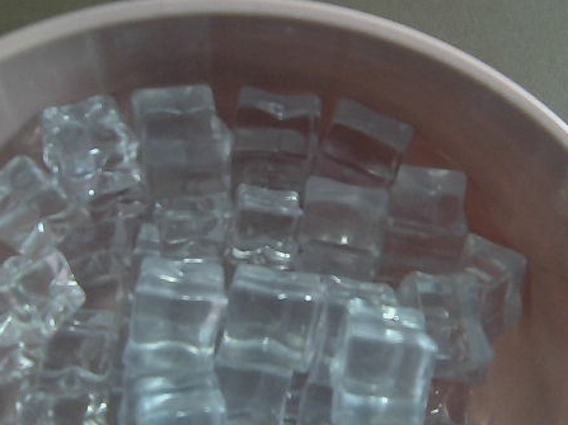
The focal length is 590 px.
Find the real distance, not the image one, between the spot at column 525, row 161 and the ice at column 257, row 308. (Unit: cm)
7.9

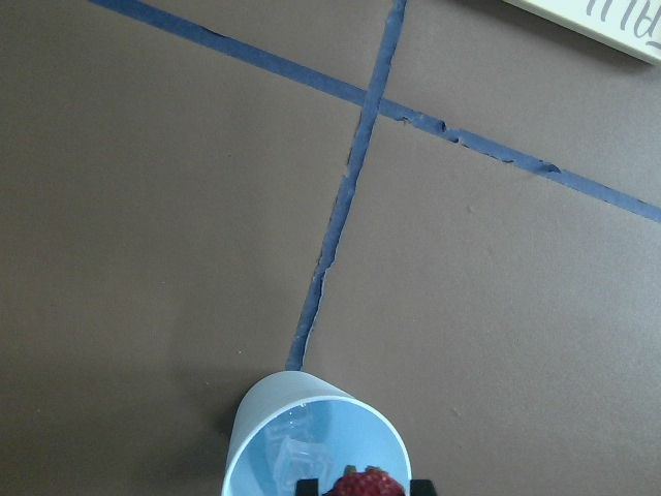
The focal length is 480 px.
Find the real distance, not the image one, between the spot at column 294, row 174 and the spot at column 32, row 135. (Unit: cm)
13.3

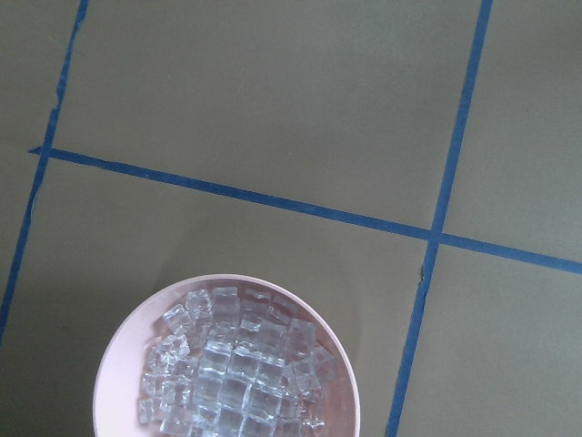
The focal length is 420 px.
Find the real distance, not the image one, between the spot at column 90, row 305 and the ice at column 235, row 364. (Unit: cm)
17.5

